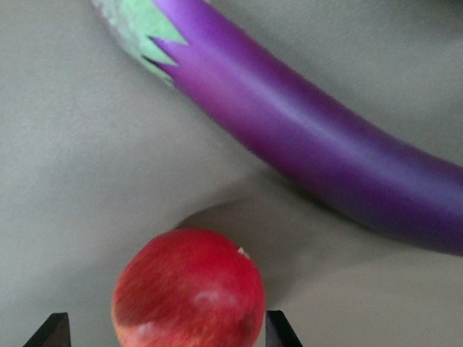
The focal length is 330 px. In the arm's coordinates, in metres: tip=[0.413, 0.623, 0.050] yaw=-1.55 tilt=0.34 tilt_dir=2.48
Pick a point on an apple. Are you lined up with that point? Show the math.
Apple: pixel (190, 307)
Going straight down, the gripper lands at: (168, 317)
Gap right in the picture ≈ 0.013 m
Gap up in the picture ≈ 0.019 m
Picture right, in the arm's axes = (cos(yaw), sin(yaw)) = (cos(-1.55), sin(-1.55)) = (0.021, -1.000)
Picture up, in the arm's axes = (-sin(yaw), cos(yaw)) = (1.000, 0.021)
Move = gap right × picture right + gap up × picture up = 0.013 × (0.021, -1.000) + 0.019 × (1.000, 0.021) = (0.019, -0.013) m
New position = tip + move = (0.413, 0.623) + (0.019, -0.013) = (0.432, 0.610) m
Length of the move = √(0.019² + (-0.013)²) = 0.023 m
Lined up (within 0.02 m)? 0.023 ≥ 0.02, so no
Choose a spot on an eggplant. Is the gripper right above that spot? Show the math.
Eggplant: pixel (307, 134)
Going straight down, the gripper lands at: (168, 317)
Gap right in the picture ≈ 0.057 m
Gap up in the picture ≈ 0.089 m
Picture right, in the arm's axes = (cos(yaw), sin(yaw)) = (cos(-1.55), sin(-1.55)) = (0.021, -1.000)
Picture up, in the arm's axes = (-sin(yaw), cos(yaw)) = (1.000, 0.021)
Move = gap right × picture right + gap up × picture up = 0.057 × (0.021, -1.000) + 0.089 × (1.000, 0.021) = (0.090, -0.055) m
New position = tip + move = (0.413, 0.623) + (0.090, -0.055) = (0.503, 0.568) m
Length of the move = √(0.090² + (-0.055)²) = 0.105 m
Lined up (within 0.02 m)? 0.105 ≥ 0.02, so no
